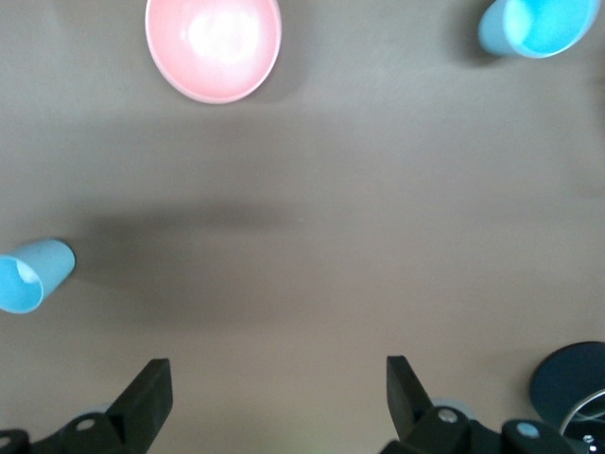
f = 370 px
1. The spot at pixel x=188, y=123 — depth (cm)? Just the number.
44.4
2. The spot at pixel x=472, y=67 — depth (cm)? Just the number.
41.3
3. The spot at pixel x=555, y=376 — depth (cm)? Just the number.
52.4
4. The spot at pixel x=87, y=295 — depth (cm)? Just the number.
53.4
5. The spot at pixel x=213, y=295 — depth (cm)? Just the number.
52.7
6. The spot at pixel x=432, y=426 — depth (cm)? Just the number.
10.0
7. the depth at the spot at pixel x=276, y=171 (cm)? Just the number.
46.1
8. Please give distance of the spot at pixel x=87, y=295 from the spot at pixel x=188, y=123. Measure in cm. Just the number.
30.2
